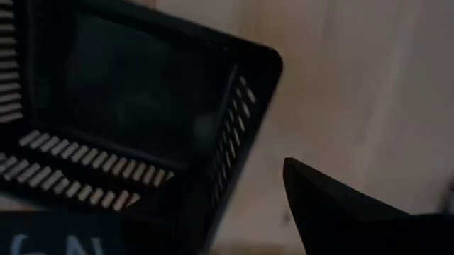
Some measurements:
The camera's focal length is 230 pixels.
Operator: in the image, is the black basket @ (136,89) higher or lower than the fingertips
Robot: The black basket @ (136,89) is higher in the image.
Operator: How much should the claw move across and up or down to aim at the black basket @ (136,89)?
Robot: That's 70 millimetres left and 29 millimetres up.
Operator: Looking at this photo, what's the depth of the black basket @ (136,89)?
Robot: It's roughly 148 millimetres from the lens.
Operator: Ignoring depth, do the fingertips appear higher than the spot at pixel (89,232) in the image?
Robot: Yes.
